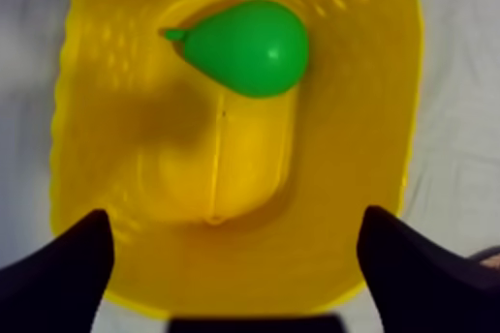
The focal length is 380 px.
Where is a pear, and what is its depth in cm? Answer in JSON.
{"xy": [250, 45], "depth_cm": 21.6}
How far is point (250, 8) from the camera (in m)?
0.22
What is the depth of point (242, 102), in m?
0.28
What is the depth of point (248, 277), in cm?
23.4
